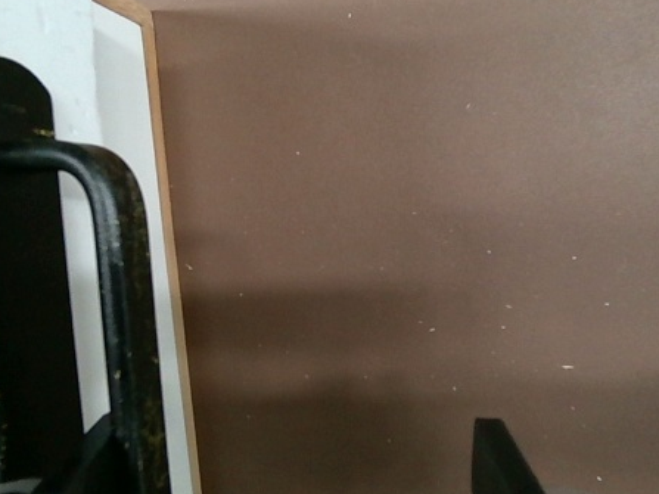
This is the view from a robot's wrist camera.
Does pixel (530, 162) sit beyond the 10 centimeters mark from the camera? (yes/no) Yes
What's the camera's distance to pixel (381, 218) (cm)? 27.3 centimeters
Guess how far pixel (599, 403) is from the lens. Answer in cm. 25.3 centimeters
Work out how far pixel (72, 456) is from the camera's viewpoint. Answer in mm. 128 millimeters
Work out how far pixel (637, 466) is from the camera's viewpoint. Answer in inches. 9.9 inches
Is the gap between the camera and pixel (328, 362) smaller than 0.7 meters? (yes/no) Yes
